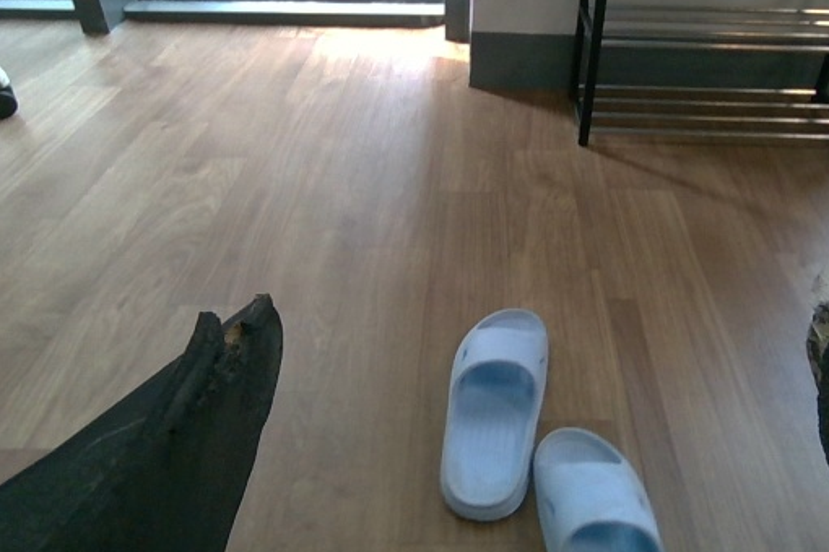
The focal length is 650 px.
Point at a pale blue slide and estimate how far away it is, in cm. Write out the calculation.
Pixel: (498, 385)
Edges: (448, 407), (537, 420)
Size in the image = sqrt((537 - 448)^2 + (420 - 407)^2) = 90 px
True size: about 8.8 cm
Distance = focal length * true size / size in the image = 650 * 8.8 / 90 = 63.6 cm
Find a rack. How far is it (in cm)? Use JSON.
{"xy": [800, 112], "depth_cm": 120.4}
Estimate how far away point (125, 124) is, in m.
1.176
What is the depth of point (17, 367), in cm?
71.3
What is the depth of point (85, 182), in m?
1.020
